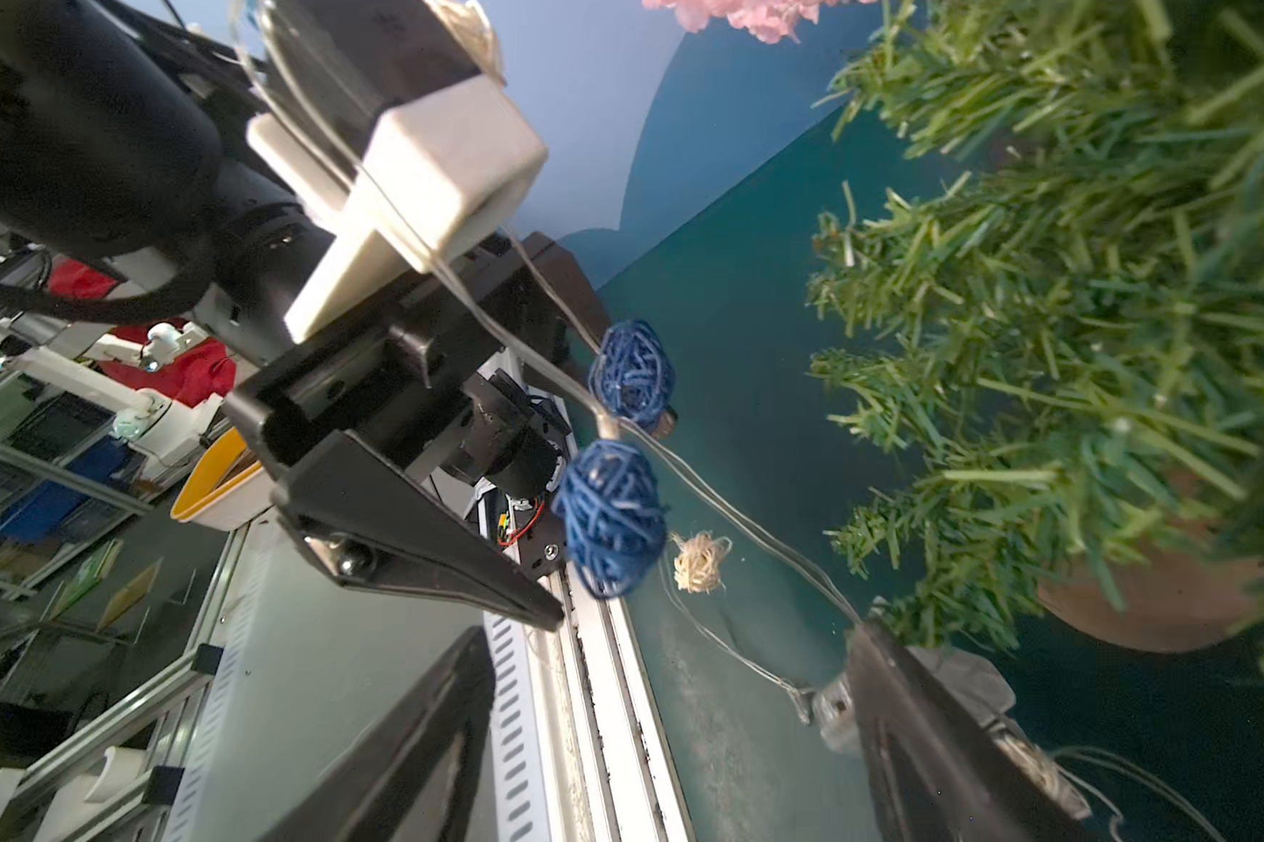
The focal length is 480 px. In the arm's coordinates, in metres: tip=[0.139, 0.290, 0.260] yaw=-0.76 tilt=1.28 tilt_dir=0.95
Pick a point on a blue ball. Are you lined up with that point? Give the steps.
Blue ball: pixel (618, 556)
Going straight down, the gripper lands at: (871, 822)
Offset right in the image ~ -0.016 m
Offset up in the image ~ 0.026 m
Image right, in the arm's axes = (cos(yaw), sin(yaw)) = (cos(-0.76), sin(-0.76)) = (0.725, -0.689)
Image up, in the arm's axes = (-sin(yaw), cos(yaw)) = (0.689, 0.725)
Move = offset right * image right + offset up * image up = -0.016 * (0.725, -0.689) + 0.026 * (0.689, 0.725) = (0.006, 0.030) m
New position = tip + move = (0.139, 0.290) + (0.006, 0.030) = (0.145, 0.320) m
Distance to move = sqrt(0.006**2 + 0.030**2) = 0.031 m
Lined up (within 0.02 m)? 0.031 >= 0.02, so no
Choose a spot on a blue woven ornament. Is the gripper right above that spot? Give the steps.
Blue woven ornament: pixel (642, 364)
Going straight down, the gripper lands at: (871, 822)
Offset right in the image ~ -0.011 m
Offset up in the image ~ 0.084 m
Image right, in the arm's axes = (cos(yaw), sin(yaw)) = (cos(-0.76), sin(-0.76)) = (0.725, -0.689)
Image up, in the arm's axes = (-sin(yaw), cos(yaw)) = (0.689, 0.725)
Move = offset right * image right + offset up * image up = -0.011 * (0.725, -0.689) + 0.084 * (0.689, 0.725) = (0.050, 0.068) m
New position = tip + move = (0.139, 0.290) + (0.050, 0.068) = (0.189, 0.358) m
Distance to move = sqrt(0.050**2 + 0.068**2) = 0.084 m
Lined up (within 0.02 m)? 0.084 >= 0.02, so no
